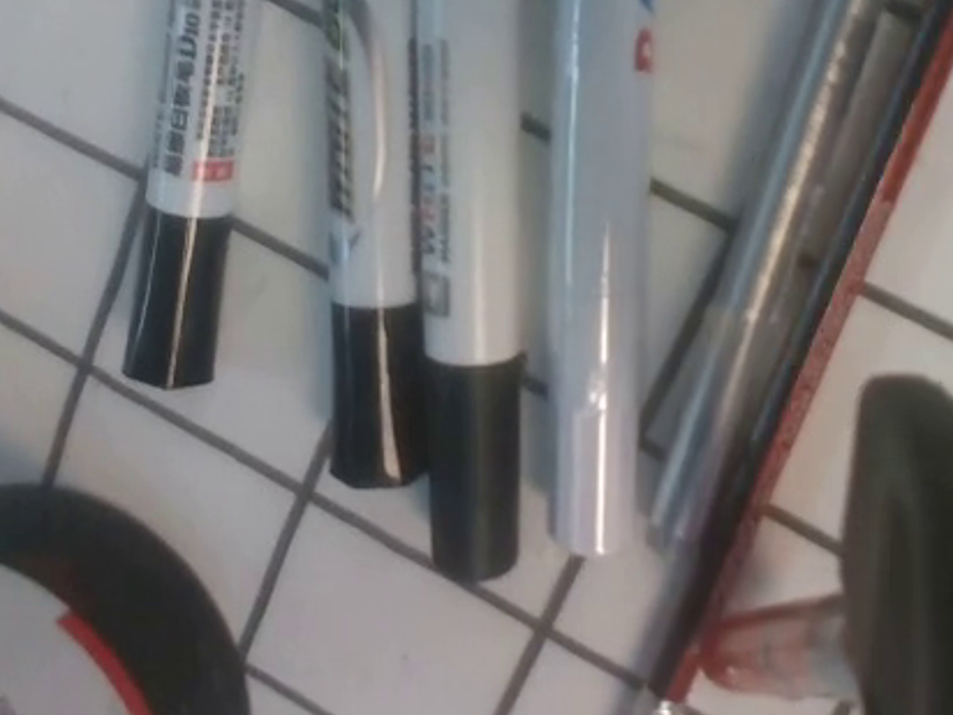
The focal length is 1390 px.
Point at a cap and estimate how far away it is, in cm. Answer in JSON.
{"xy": [183, 251], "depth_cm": 23.4}
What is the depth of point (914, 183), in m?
0.207
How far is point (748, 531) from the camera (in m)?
0.224
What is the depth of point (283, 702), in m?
0.264
